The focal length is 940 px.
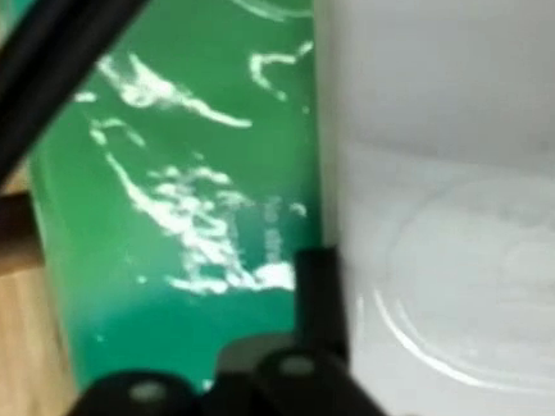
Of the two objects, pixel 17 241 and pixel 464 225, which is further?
pixel 17 241

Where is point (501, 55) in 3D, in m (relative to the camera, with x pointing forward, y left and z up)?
(0.135, -0.033, 0.022)

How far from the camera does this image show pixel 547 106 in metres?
0.137

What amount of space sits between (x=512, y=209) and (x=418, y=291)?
2.2cm

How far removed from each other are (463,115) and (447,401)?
0.177ft

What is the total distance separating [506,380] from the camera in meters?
0.161

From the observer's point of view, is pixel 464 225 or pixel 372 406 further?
pixel 464 225

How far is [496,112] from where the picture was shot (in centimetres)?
13.9

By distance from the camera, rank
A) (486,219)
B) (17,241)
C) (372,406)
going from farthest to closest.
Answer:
(17,241) → (486,219) → (372,406)

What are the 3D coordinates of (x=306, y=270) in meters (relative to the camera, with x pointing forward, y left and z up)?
(0.155, -0.005, -0.010)

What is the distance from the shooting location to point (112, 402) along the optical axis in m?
0.115

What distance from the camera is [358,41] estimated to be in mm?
138

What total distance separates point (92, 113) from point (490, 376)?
88 mm

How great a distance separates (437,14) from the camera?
13.4cm

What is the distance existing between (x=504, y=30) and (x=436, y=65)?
0.037 feet

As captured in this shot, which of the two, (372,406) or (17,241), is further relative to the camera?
(17,241)

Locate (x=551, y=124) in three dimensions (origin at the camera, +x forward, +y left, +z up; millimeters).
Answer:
(138, -41, 13)

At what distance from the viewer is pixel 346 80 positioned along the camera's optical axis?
0.142 m

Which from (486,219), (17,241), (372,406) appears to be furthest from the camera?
(17,241)

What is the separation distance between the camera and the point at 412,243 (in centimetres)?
15.2

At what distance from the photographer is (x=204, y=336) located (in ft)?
0.681
